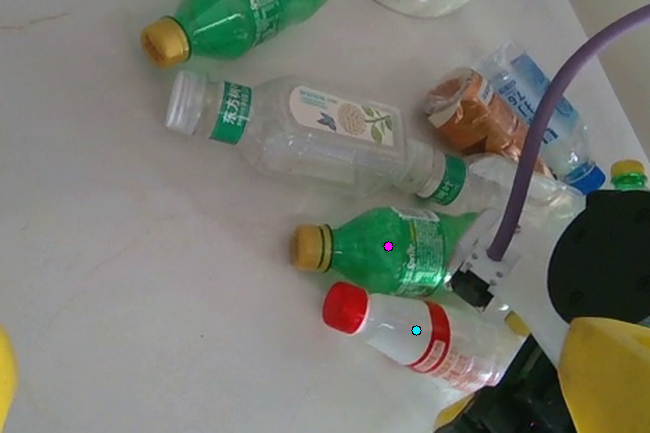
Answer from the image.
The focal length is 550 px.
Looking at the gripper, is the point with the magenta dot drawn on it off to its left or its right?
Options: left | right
right
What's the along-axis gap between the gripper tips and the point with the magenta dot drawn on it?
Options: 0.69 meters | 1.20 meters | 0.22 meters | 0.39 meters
0.22 meters
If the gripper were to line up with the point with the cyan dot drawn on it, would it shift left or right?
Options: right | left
right
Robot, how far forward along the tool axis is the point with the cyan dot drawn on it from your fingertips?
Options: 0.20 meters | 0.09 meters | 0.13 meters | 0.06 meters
0.20 meters
